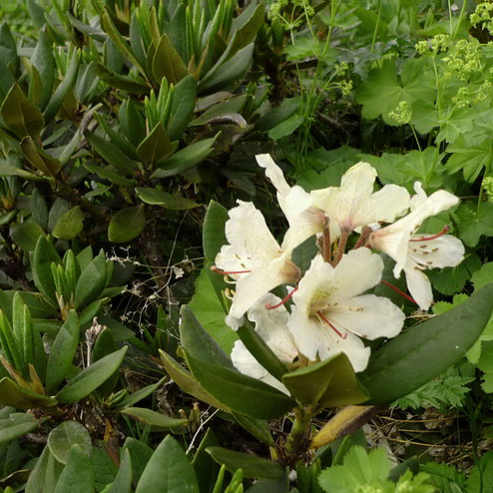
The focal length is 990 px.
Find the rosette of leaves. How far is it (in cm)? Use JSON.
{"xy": [320, 375], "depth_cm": 53.9}
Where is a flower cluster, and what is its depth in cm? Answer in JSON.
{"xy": [331, 265], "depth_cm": 57.7}
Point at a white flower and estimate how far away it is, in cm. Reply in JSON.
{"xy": [419, 245], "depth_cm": 61.4}
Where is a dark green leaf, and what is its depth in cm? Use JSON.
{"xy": [426, 348], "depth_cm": 57.7}
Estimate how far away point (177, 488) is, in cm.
55.8
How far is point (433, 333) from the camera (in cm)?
57.9
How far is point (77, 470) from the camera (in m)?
0.590
